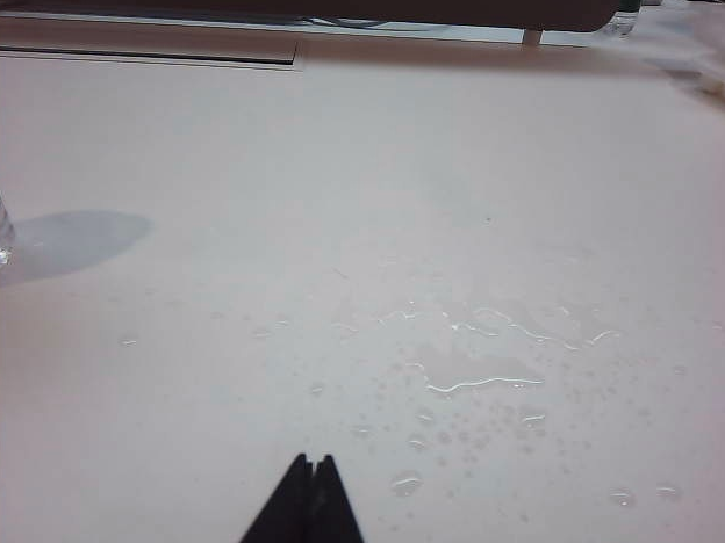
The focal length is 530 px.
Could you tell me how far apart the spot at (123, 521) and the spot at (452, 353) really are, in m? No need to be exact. Approx. 0.16 metres.
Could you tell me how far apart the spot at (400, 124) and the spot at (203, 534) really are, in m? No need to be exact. Approx. 0.39 metres.
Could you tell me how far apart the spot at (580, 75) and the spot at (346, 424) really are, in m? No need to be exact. Approx. 0.57 metres.
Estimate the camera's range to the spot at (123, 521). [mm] Approx. 196 millimetres.
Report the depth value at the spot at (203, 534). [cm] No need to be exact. Approx. 19 centimetres.
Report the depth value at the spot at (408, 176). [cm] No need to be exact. Approx. 41 centimetres.
